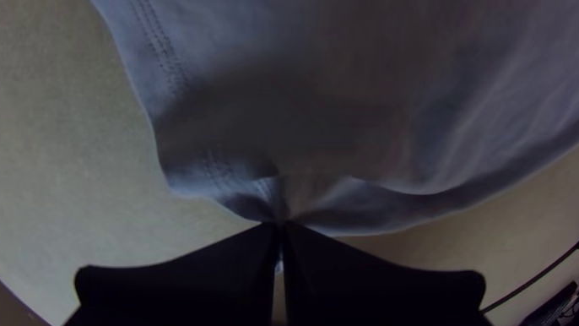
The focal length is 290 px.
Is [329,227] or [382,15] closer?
[382,15]

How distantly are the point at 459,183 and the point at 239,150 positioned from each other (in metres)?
0.100

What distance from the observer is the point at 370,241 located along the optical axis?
0.446ft

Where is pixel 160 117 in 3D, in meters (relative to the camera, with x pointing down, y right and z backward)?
(-0.016, -0.046, -0.097)

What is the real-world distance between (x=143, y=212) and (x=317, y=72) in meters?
0.097

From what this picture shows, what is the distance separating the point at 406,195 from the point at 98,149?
5.32 inches

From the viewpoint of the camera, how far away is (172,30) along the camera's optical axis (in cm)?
8.1

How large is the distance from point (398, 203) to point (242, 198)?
2.68 inches

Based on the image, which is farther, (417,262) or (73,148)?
(417,262)

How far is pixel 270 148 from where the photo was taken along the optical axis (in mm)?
101

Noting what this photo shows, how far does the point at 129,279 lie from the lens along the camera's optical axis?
0.039 metres

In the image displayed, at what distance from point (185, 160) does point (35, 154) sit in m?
0.088

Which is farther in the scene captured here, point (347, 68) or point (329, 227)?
point (329, 227)

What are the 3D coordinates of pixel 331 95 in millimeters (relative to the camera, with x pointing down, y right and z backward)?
(-23, 14, -96)

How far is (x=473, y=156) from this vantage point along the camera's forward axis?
11.0 centimetres

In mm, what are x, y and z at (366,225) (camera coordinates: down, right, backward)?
(28, 35, -126)

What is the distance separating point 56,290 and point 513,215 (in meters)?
0.337

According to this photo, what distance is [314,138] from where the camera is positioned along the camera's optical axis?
102 mm

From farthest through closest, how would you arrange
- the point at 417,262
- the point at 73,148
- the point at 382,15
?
the point at 417,262, the point at 73,148, the point at 382,15

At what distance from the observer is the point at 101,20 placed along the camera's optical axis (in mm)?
79

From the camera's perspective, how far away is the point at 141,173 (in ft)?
0.367

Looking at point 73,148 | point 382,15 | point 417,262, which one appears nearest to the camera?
point 382,15

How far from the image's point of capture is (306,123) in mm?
100
